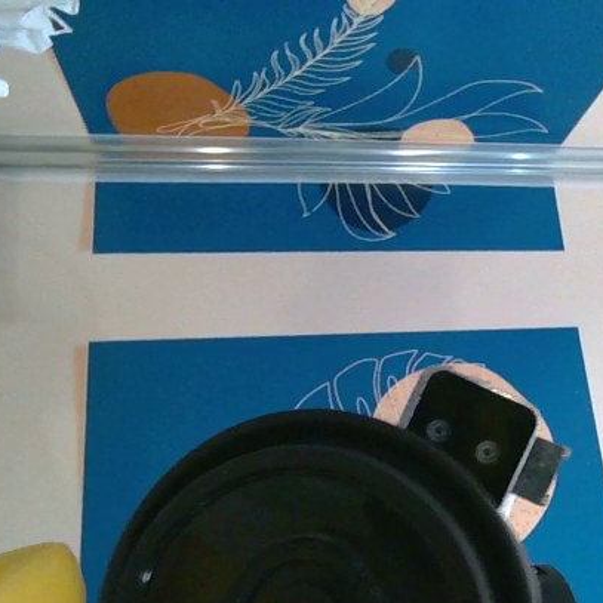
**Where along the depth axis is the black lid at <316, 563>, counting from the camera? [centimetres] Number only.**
9.9

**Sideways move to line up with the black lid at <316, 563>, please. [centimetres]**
left 0.9

